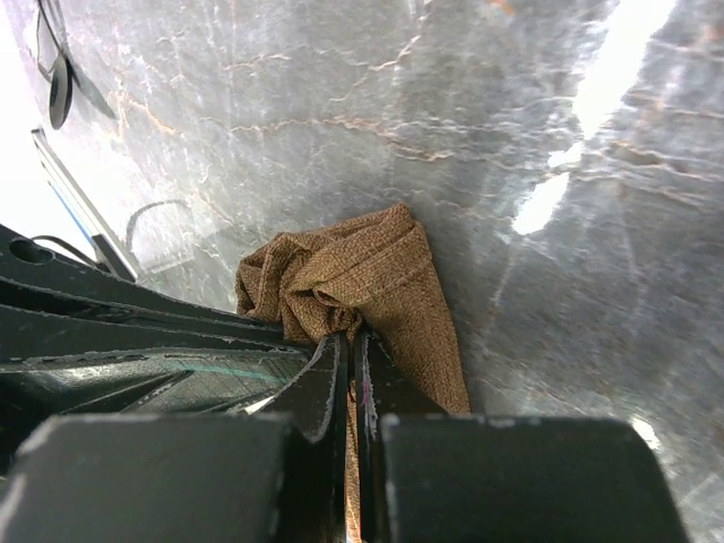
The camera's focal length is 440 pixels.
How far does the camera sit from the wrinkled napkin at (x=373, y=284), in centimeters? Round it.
12 centimeters.
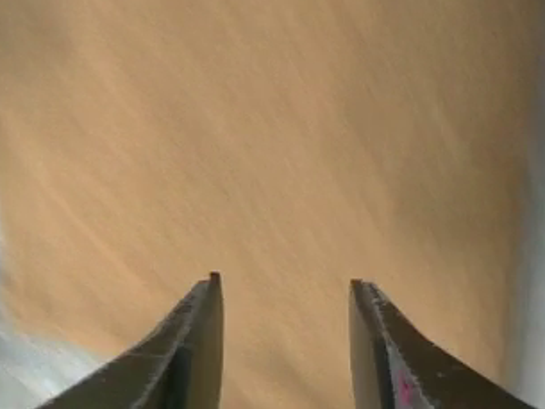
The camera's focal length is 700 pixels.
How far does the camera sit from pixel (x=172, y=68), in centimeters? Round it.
23 centimeters.
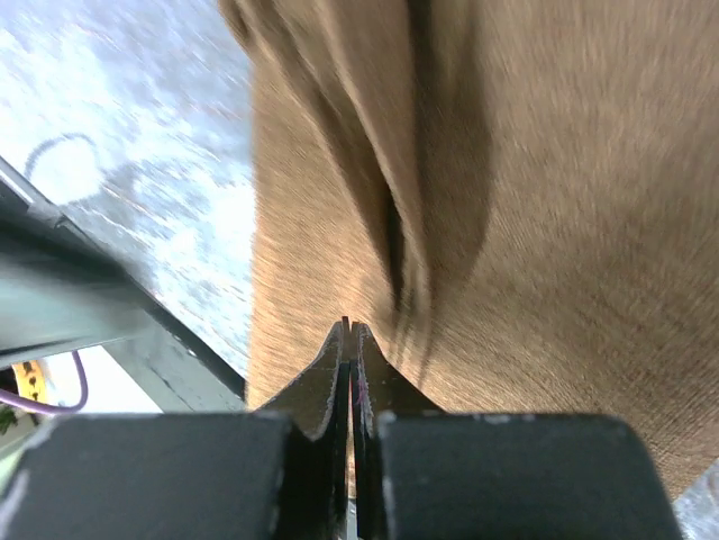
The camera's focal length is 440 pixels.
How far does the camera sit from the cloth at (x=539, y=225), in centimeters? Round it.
11 centimeters.
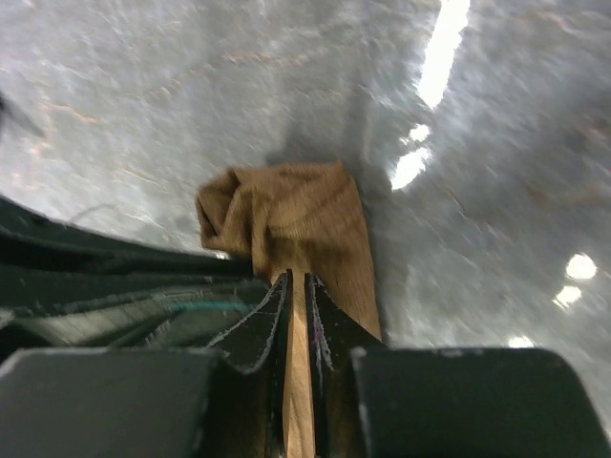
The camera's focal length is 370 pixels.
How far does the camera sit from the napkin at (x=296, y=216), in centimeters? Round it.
14 centimeters.
